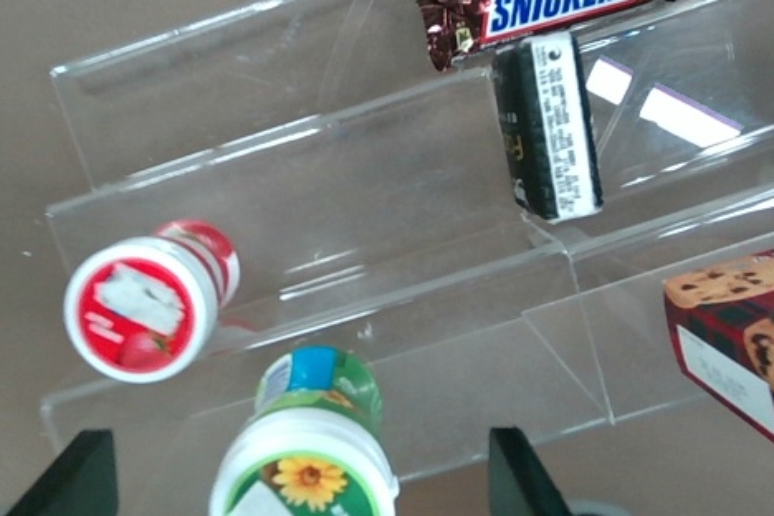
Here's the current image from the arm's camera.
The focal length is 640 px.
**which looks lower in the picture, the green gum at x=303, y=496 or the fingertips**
The green gum at x=303, y=496.

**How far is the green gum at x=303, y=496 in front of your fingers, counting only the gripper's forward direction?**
0.9 in.

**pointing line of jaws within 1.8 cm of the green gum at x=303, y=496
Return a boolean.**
False

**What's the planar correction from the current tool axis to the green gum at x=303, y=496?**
Left 0.1 in and down 1.2 in.

